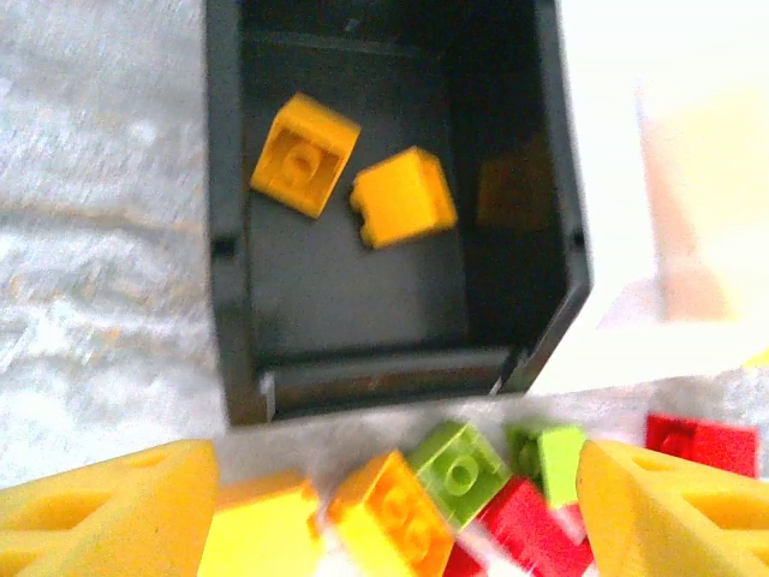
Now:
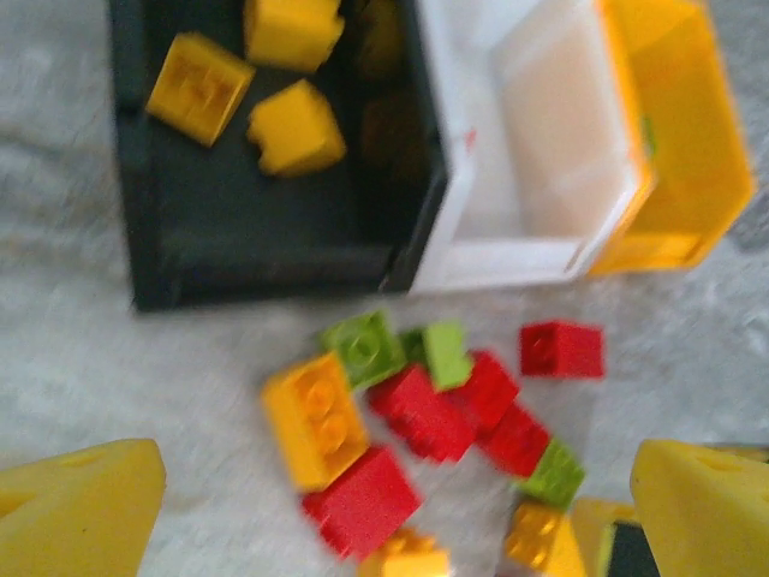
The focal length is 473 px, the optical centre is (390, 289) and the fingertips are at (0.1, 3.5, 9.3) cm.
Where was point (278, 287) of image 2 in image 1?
[379, 397]
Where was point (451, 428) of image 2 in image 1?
[565, 556]
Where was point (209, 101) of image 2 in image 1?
[315, 173]
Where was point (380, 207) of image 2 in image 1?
[496, 292]
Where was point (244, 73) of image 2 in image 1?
[350, 139]
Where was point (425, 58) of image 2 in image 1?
[571, 145]
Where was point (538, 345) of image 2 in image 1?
[671, 441]
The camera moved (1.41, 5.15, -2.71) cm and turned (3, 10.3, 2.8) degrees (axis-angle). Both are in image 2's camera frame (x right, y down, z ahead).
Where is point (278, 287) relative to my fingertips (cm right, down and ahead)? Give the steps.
Same point in image 1: (379, 397)
Lens distortion: small
Corrected for the turn = (379, 397) rotated by (-3, -10.3, -2.8) degrees = (298, 428)
Parallax in y = 428 - 287 = 141 px
Pixels from centre = 428 - 289 = 139 px
Depth = (focal length × move down - pixels from centre × move ahead) / parallax = (473 × 5.15 - 139 × (-2.71)) / 141 = (2435.95 - (-376.69)) / 141 = 2812.64 / 141 = 19.9 cm
Right of the camera = (x - centre x) × depth / focal length = (278 - 390) × 19.9 / 473 = -4.7 cm
Down from the camera = (y - centre y) × depth / focal length = (287 - 289) × 19.9 / 473 = -0.1 cm
Offset = (right, down, depth) - fingertips = (-4.7, -0.1, 19.9) - (0.1, 3.5, 9.3) = (-4.8, -3.6, 10.6) cm
Between the fingers? no
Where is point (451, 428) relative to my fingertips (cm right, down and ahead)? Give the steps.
Same point in image 1: (565, 556)
Lens distortion: small
Corrected for the turn = (565, 556) rotated by (-3, -10.3, -2.8) degrees = (490, 568)
Parallax in y = 568 - 428 = 140 px
Pixels from centre = 568 - 289 = 279 px
Depth = (focal length × move down - pixels from centre × move ahead) / parallax = (473 × 5.15 - 279 × (-2.71)) / 140 = (2435.95 - (-756.09)) / 140 = 3192.04 / 140 = 22.8 cm
Right of the camera = (x - centre x) × depth / focal length = (451 - 390) × 22.8 / 473 = 2.9 cm
Down from the camera = (y - centre y) × depth / focal length = (428 - 289) × 22.8 / 473 = 6.7 cm
Offset = (right, down, depth) - fingertips = (2.9, 6.7, 22.8) - (0.1, 3.5, 9.3) = (2.8, 3.2, 13.5) cm
Between the fingers? no
